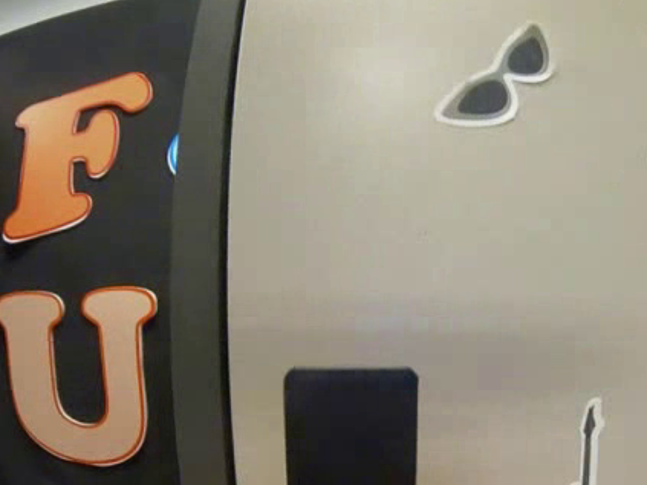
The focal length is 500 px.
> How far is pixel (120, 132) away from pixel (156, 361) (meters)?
They're about 0.453 m apart.
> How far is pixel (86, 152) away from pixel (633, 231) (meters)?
They're about 0.848 m apart.
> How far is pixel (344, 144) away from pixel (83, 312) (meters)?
They're about 0.672 m apart.
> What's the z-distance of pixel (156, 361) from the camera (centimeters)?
Close to 66.0 cm.
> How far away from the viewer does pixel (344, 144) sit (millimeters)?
153 mm or so.
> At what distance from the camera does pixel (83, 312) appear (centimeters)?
The camera is 69.5 cm from pixel (83, 312).
